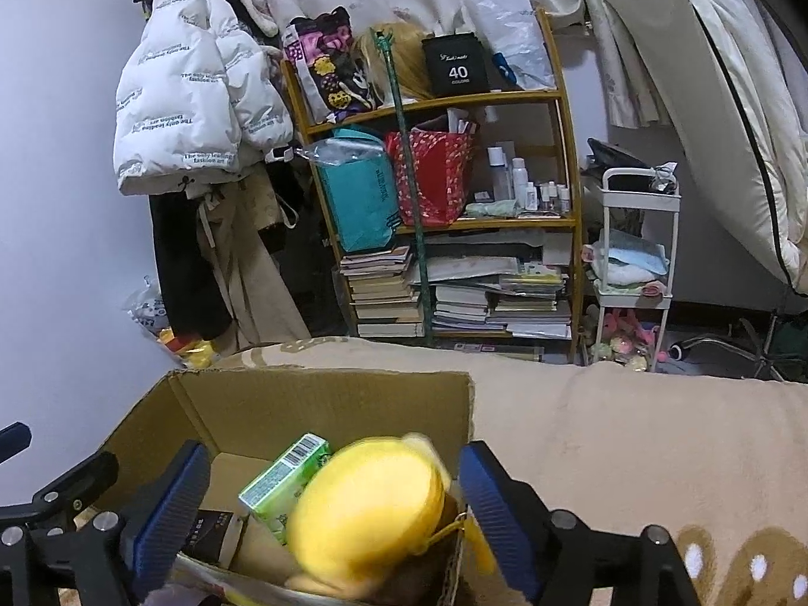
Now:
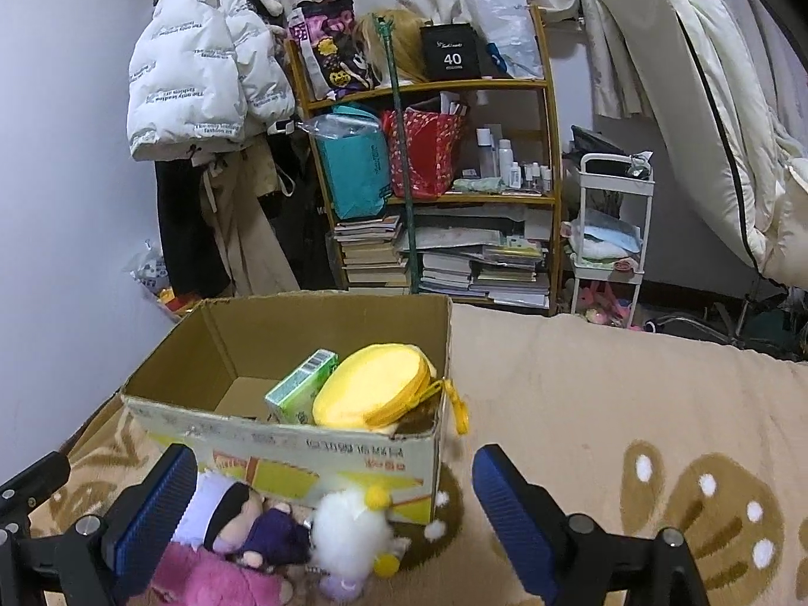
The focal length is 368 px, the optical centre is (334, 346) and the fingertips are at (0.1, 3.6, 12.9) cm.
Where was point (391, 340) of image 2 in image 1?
[395, 429]
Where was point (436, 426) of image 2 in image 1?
[445, 595]
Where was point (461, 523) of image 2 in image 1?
out of view
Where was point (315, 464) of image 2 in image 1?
out of view
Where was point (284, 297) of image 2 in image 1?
[264, 370]
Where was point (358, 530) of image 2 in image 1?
out of view
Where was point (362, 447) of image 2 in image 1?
out of view
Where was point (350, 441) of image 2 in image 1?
[329, 605]
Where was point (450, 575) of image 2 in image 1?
out of view
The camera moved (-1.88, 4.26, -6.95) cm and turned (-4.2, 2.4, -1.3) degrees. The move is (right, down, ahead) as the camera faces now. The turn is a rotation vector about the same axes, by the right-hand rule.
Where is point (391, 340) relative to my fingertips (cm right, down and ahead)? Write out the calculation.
In image 1: (395, 429)
Lens distortion: small
Without the rotation = (395, 429) rotated by (4.2, -2.4, 1.3) degrees = (377, 402)
Disparity in y = 402 - 340 = 62 px
Pixels from centre = 402 - 346 = 56 px
Depth = (focal length * move down - pixels from centre * move ahead) / disparity = (368 * 4.26 - 56 * (-6.95)) / 62 = (1567.68 - (-389.2)) / 62 = 1956.88 / 62 = 31.6 cm
Right of the camera = (x - centre x) * depth / focal length = (391 - 334) * 31.6 / 368 = 4.9 cm
Down from the camera = (y - centre y) * depth / focal length = (340 - 346) * 31.6 / 368 = -0.5 cm
Offset = (right, down, depth) - fingertips = (4.9, -0.5, 31.6) - (0.1, 3.6, 12.9) = (4.8, -4.1, 18.7) cm
If I closed now, would that point be between the fingertips? no
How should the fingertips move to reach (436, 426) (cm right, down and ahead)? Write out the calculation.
In image 1: (445, 595)
Lens distortion: too large to triangulate
Depth by eye ≈ 18.5 cm
Right of the camera ≈ 5.4 cm
Down from the camera ≈ 4.2 cm
Offset = (right, down, depth) - fingertips = (5.4, 4.2, 18.5) - (0.1, 3.6, 12.9) = (5.3, 0.6, 5.6) cm
If I closed now, would that point be between the fingertips? no
